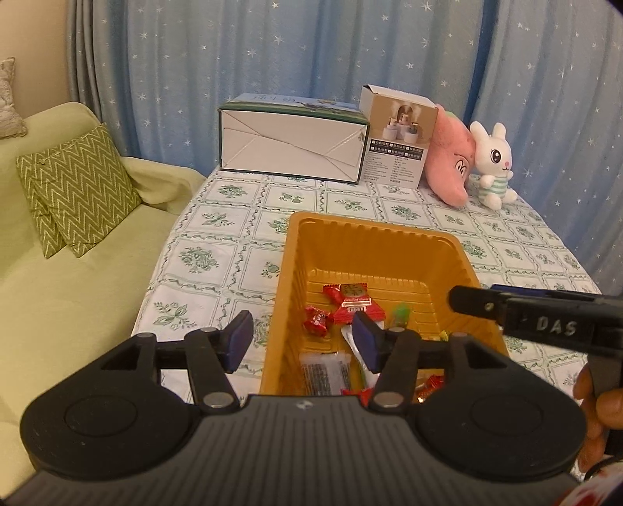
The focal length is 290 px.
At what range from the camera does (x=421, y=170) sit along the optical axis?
0.555 m

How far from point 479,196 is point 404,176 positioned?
0.194 meters

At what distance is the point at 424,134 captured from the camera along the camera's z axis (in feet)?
1.667

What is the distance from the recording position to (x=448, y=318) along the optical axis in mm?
297

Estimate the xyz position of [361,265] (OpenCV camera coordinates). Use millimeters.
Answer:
(71, 24, 358)

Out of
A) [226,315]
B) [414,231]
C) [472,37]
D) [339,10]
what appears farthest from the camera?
[339,10]

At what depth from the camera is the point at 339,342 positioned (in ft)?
0.930

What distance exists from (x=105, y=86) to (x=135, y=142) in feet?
1.001

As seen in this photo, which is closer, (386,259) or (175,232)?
(386,259)

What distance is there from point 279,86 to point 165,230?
0.608 m

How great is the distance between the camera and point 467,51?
0.531m

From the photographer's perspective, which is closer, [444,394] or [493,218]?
[444,394]

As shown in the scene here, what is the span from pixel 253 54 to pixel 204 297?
77.5cm

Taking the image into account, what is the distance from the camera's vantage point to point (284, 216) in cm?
44.4

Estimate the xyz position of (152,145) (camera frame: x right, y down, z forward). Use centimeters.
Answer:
(-63.8, -42.1, 104.9)

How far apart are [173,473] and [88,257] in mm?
1010

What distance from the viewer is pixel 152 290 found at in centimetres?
30.3

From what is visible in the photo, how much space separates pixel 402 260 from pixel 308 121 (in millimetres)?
301

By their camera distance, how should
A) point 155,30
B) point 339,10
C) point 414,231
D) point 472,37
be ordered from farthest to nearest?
point 155,30
point 339,10
point 472,37
point 414,231

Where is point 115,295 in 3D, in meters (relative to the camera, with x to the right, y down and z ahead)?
(-0.532, 0.138, 0.688)

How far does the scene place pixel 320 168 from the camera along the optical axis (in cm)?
54.1

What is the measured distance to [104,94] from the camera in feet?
2.948

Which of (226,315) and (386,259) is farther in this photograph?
(386,259)
